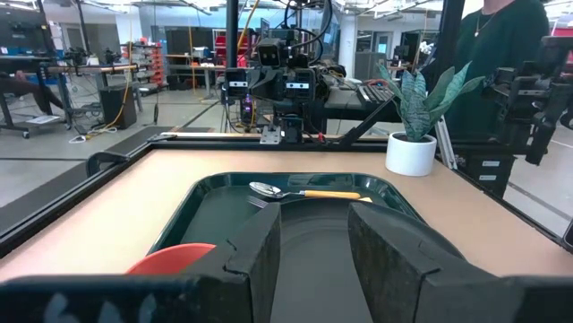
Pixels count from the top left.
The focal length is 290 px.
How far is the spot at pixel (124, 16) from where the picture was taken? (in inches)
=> 184.2 in
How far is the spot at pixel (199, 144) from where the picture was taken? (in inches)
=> 34.1 in
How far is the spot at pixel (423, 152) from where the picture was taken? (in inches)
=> 27.3 in
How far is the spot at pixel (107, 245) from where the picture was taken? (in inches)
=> 17.1 in
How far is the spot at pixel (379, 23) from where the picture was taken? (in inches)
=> 167.6 in
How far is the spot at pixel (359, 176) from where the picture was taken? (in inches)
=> 25.0 in
